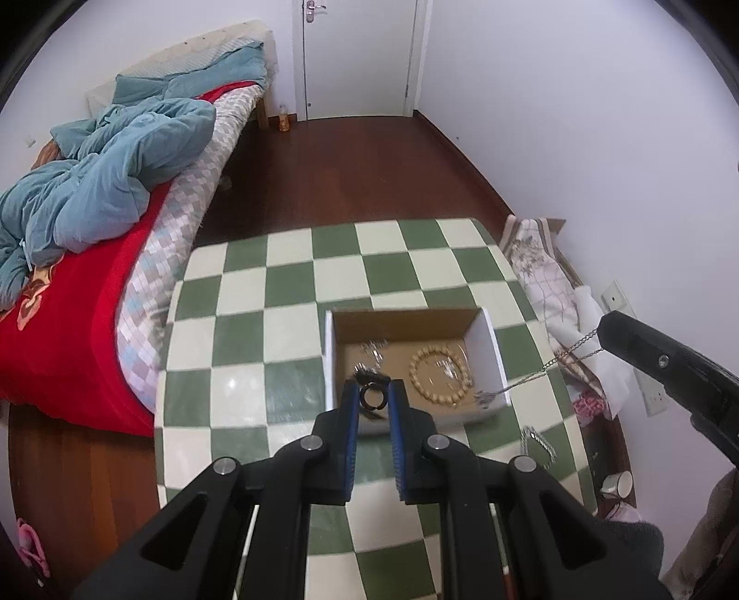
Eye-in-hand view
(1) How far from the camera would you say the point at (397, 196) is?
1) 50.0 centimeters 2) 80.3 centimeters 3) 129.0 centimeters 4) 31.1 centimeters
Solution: 3
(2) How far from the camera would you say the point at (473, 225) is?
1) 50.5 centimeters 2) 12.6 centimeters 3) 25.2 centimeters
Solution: 1
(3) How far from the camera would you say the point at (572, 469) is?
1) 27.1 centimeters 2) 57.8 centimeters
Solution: 1
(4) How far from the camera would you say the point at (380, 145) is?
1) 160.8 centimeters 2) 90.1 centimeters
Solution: 1
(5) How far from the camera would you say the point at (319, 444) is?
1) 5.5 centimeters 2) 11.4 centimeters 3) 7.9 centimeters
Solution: 3
